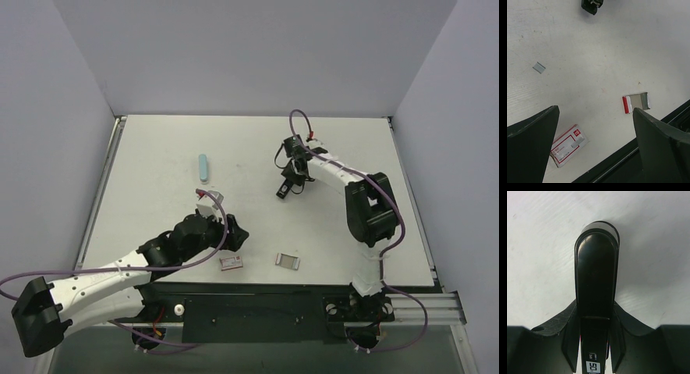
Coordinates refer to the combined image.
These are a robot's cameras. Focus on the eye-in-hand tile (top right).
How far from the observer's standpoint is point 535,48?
26.6cm

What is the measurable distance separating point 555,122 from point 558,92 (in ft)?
0.449

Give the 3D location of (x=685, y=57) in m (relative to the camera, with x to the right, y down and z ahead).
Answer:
(0.267, -0.104, 0.456)

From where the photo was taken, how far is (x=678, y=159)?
6.1 cm

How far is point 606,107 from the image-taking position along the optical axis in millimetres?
309

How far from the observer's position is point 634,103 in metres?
0.338

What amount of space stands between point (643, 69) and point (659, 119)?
0.131 metres

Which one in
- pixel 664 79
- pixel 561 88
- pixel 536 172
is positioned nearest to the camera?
pixel 536 172

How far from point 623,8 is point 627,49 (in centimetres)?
10.8

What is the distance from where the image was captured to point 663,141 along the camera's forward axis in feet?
0.250

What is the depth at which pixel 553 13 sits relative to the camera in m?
0.292

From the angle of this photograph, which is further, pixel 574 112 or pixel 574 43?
pixel 574 43

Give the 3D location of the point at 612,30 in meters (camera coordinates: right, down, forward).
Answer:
(0.033, -0.142, 0.349)

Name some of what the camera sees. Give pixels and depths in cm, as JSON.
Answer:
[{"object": "open tray", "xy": [635, 104], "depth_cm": 34.0}, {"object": "small box", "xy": [567, 144], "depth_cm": 25.3}, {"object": "staples", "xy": [538, 68], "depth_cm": 26.3}]

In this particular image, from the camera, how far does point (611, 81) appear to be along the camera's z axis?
0.325 meters

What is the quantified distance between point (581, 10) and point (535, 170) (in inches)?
12.48

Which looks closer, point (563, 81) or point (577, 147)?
point (577, 147)

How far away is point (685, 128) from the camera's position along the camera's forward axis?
15.33 inches
